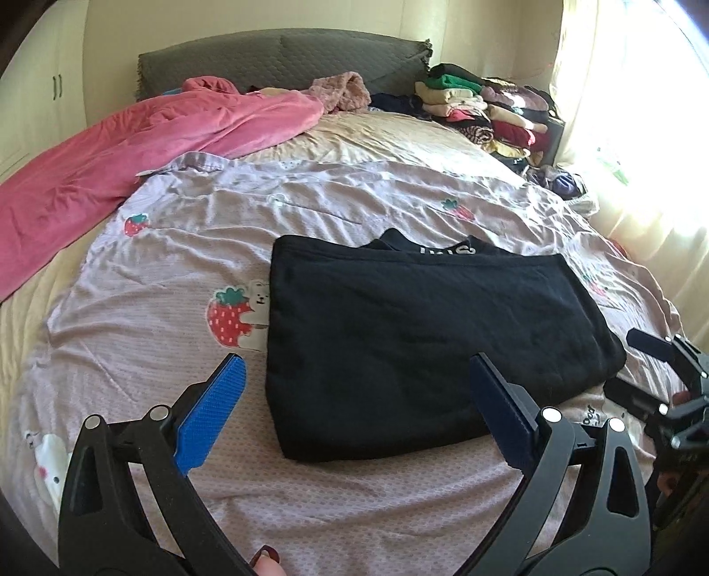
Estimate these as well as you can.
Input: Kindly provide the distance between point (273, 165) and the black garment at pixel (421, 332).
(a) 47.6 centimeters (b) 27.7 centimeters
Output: a
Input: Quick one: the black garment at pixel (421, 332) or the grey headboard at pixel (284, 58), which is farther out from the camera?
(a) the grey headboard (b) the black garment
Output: a
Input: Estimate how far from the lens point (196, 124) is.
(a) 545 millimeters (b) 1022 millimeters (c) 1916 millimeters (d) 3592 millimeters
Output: a
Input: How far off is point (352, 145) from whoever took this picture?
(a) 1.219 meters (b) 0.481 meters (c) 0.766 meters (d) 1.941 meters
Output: c
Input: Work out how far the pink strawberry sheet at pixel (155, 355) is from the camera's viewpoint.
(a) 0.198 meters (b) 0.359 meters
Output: a
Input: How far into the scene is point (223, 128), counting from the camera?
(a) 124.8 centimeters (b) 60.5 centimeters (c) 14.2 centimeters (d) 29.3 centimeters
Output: b
